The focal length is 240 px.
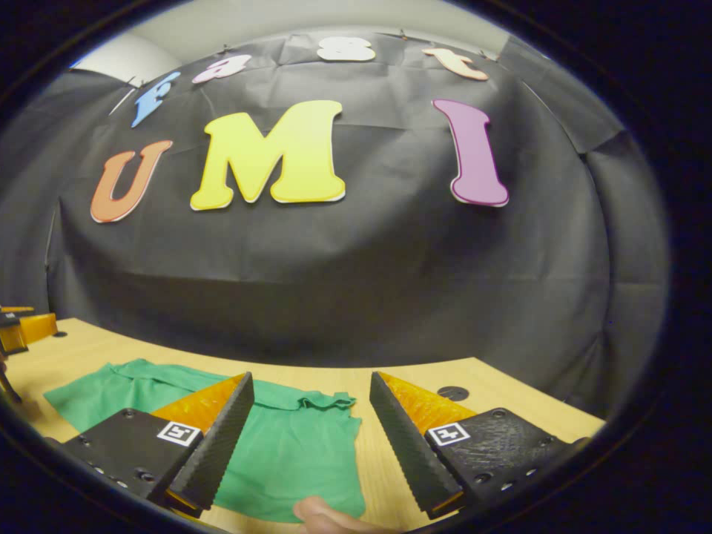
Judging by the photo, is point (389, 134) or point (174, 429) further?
point (389, 134)

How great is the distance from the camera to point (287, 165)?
0.43m

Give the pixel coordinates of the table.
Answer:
[520,397]

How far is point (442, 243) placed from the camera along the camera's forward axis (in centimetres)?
43.8

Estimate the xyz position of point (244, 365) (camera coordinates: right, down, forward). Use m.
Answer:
(-0.212, 0.221, 0.391)

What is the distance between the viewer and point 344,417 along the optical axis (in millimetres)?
251

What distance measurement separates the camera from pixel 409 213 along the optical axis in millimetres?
429

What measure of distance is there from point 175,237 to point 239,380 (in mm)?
442

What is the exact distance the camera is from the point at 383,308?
1.458 feet

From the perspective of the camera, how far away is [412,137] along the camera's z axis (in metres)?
0.44

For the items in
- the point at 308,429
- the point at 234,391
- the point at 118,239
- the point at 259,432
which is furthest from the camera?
the point at 118,239

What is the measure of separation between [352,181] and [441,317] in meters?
0.35

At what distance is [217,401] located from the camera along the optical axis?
0.09 meters

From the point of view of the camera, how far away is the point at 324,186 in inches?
16.83

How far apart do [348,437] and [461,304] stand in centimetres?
35.7

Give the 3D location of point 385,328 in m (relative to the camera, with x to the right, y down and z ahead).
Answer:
(0.060, 0.136, 0.449)

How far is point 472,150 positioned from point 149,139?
2.950ft

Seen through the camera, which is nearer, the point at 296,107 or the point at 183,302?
the point at 183,302
